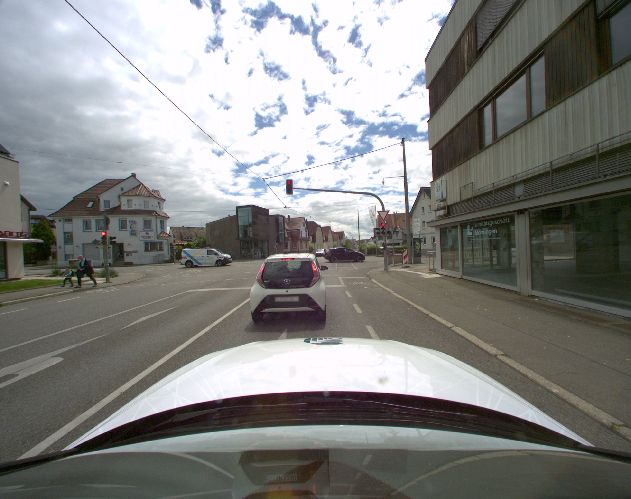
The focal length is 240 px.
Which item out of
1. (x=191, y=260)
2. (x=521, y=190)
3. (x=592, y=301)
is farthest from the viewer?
(x=191, y=260)

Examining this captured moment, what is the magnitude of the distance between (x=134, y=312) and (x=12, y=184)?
1695 centimetres

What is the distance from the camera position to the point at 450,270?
10351 mm

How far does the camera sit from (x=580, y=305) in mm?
5094

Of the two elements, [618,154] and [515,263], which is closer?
[618,154]

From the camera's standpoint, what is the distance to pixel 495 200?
7.44 meters

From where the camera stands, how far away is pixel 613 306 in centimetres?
448

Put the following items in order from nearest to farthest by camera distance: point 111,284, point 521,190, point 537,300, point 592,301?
point 592,301 → point 537,300 → point 521,190 → point 111,284

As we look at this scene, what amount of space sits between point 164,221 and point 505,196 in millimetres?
44007

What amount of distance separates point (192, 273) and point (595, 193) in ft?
72.0

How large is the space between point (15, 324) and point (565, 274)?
656 inches

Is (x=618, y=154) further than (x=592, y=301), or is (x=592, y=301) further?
(x=592, y=301)

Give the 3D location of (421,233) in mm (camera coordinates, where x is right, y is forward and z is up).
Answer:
(20106, 46865, 2860)

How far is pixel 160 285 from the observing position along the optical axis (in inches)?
496

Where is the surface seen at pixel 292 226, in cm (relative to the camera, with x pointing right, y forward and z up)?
(-736, 6369, 560)

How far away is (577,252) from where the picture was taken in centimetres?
916

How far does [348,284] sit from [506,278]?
5.74 meters

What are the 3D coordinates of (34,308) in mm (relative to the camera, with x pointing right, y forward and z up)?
(-9666, 7996, -1999)

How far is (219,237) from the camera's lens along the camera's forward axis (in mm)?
46933

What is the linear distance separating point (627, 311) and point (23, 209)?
2711 centimetres

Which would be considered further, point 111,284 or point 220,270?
point 220,270

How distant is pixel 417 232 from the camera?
48.1 m

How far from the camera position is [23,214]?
15062 millimetres
